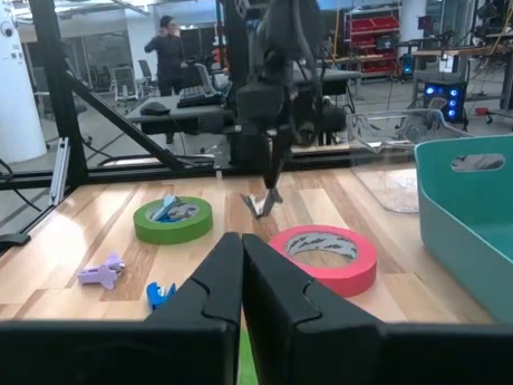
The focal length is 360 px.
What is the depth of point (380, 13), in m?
4.485
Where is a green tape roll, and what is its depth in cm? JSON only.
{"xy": [180, 232], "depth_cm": 50.4}
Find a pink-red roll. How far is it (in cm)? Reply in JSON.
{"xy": [348, 279], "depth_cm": 36.0}
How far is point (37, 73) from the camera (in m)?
4.406
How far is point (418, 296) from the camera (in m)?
0.357
